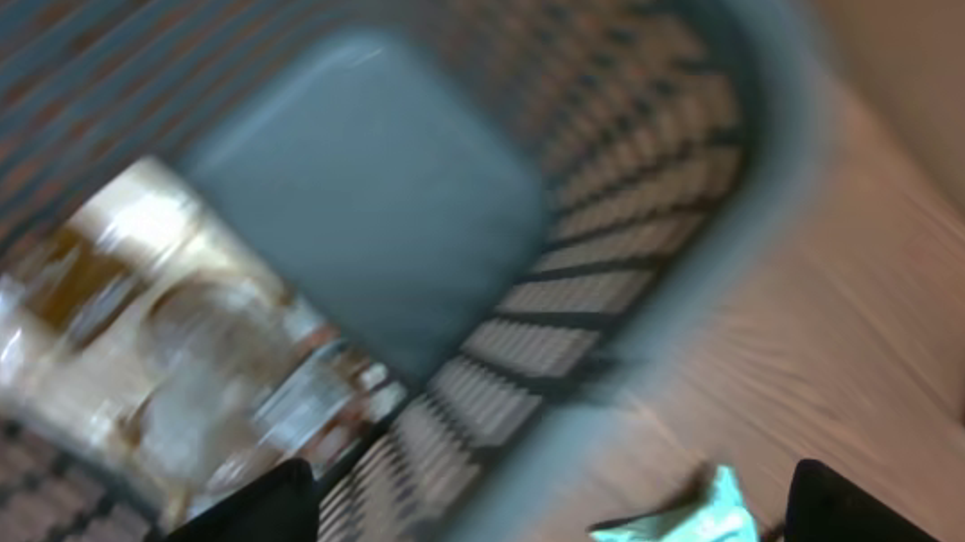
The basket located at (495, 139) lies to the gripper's left.
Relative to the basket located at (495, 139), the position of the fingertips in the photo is lower.
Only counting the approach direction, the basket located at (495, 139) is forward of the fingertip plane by 38.6cm.
